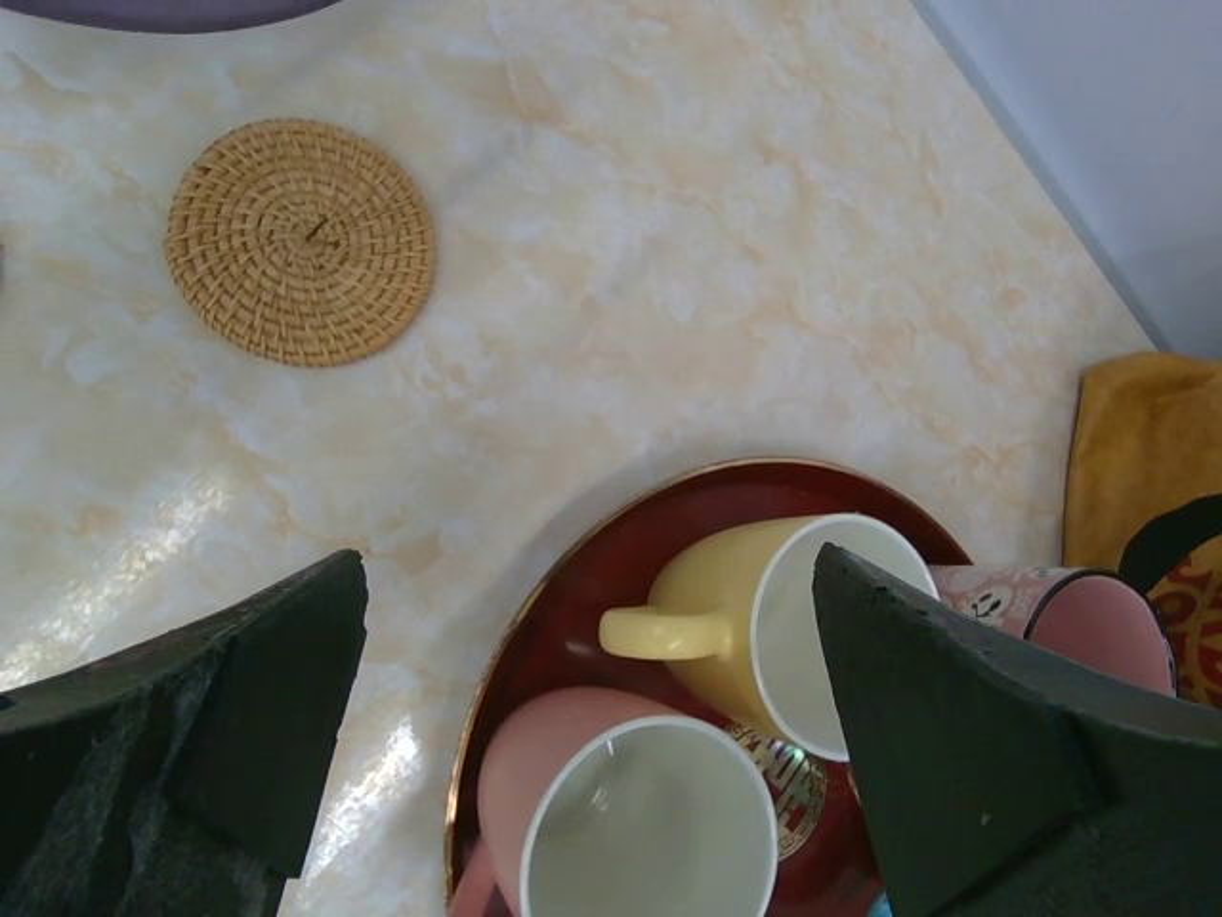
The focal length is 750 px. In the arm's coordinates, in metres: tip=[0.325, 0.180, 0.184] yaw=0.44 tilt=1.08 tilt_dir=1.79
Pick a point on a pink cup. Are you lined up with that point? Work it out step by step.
Pink cup: at (621, 807)
Where the gripper would land, going straight down: (435, 577)
Offset right in the image ≈ 0.072 m
Offset up in the image ≈ -0.089 m
Image right, in the arm's axes = (cos(yaw), sin(yaw)) = (cos(0.44), sin(0.44)) = (0.905, 0.426)
Image up, in the arm's axes = (-sin(yaw), cos(yaw)) = (-0.426, 0.905)
Move = offset right · image right + offset up · image up = 0.072 · (0.905, 0.426) + (-0.089) · (-0.426, 0.905) = (0.103, -0.050) m
New position = tip + move = (0.325, 0.180) + (0.103, -0.050) = (0.428, 0.130) m
Distance to move = √(0.103² + (-0.050)²) = 0.114 m
Lined up (within 0.02 m)? 0.114 ≥ 0.02, so no
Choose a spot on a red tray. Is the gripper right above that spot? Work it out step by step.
Red tray: at (548, 650)
Where the gripper would land, going straight down: (435, 577)
Offset right in the image ≈ 0.047 m
Offset up in the image ≈ -0.029 m
Image right, in the arm's axes = (cos(yaw), sin(yaw)) = (cos(0.44), sin(0.44)) = (0.905, 0.426)
Image up, in the arm's axes = (-sin(yaw), cos(yaw)) = (-0.426, 0.905)
Move = offset right · image right + offset up · image up = 0.047 · (0.905, 0.426) + (-0.029) · (-0.426, 0.905) = (0.055, -0.006) m
New position = tip + move = (0.325, 0.180) + (0.055, -0.006) = (0.380, 0.174) m
Distance to move = √(0.055² + (-0.006)²) = 0.055 m
Lined up (within 0.02 m)? 0.055 ≥ 0.02, so no
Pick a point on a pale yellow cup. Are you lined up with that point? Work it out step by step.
Pale yellow cup: at (728, 619)
Where the gripper would land, going straight down: (435, 577)
Offset right in the image ≈ 0.078 m
Offset up in the image ≈ -0.013 m
Image right, in the arm's axes = (cos(yaw), sin(yaw)) = (cos(0.44), sin(0.44)) = (0.905, 0.426)
Image up, in the arm's axes = (-sin(yaw), cos(yaw)) = (-0.426, 0.905)
Move = offset right · image right + offset up · image up = 0.078 · (0.905, 0.426) + (-0.013) · (-0.426, 0.905) = (0.076, 0.021) m
New position = tip + move = (0.325, 0.180) + (0.076, 0.021) = (0.401, 0.201) m
Distance to move = √(0.076² + 0.021²) = 0.079 m
Lined up (within 0.02 m)? 0.079 ≥ 0.02, so no
